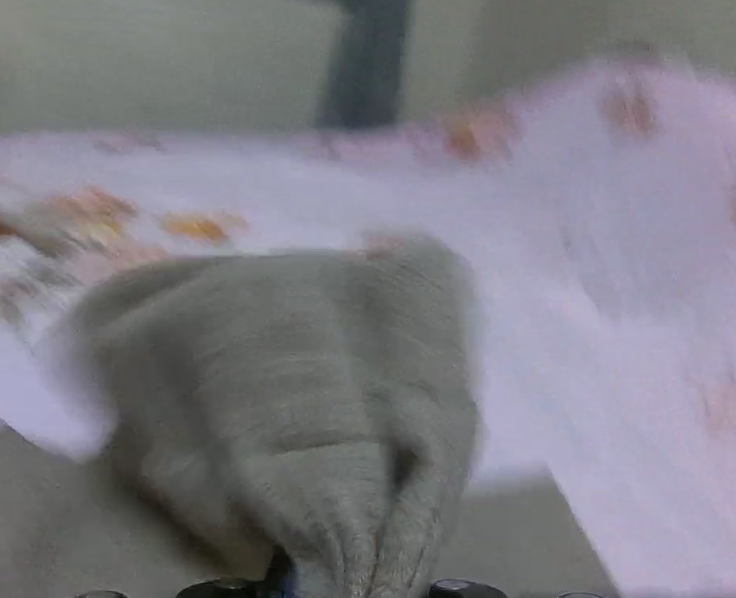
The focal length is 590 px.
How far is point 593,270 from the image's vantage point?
71.1cm

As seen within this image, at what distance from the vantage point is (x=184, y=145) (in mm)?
1017

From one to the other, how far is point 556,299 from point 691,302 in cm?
16.9

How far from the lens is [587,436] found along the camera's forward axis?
1.402 feet

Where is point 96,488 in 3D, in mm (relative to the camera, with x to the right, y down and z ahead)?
(-129, 86, 251)

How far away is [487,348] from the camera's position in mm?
514

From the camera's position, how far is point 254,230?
2.185ft

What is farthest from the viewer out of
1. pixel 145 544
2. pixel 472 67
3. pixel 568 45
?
pixel 472 67

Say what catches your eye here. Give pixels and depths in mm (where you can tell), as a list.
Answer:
- bed sheet (659, 342): 622 mm
- grey pants (293, 383)

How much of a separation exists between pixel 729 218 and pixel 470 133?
19.73 inches

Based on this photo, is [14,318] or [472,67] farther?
[472,67]

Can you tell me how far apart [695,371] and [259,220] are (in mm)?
528

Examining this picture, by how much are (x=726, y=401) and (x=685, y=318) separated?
0.385 feet

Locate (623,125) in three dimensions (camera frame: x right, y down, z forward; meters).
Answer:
(0.369, -0.268, 0.791)

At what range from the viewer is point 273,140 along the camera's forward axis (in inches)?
45.55

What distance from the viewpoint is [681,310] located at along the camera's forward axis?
63.7cm

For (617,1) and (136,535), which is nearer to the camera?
(136,535)

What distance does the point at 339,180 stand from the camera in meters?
0.937
